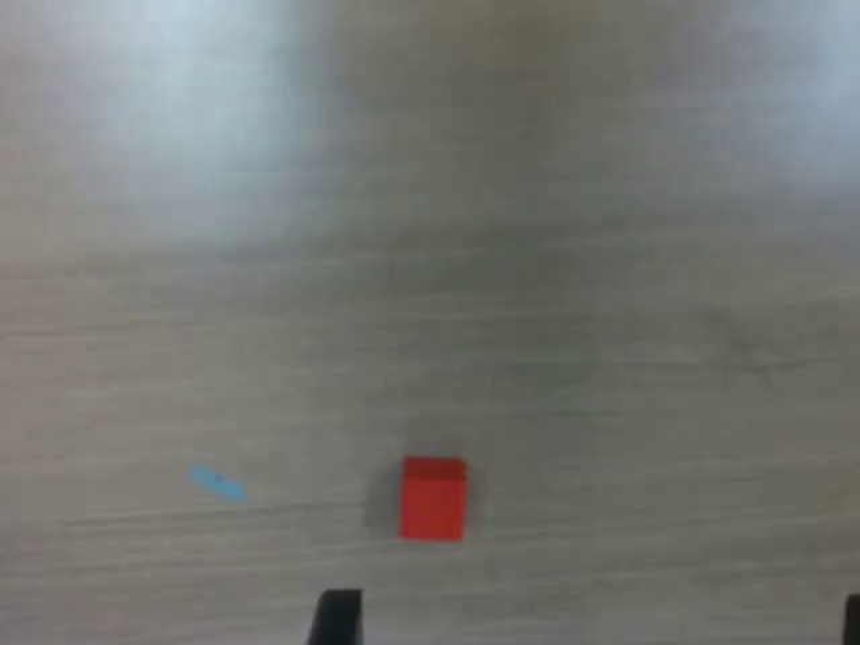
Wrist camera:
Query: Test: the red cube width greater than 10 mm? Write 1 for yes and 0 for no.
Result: 1
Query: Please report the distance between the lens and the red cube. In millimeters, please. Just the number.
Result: 318
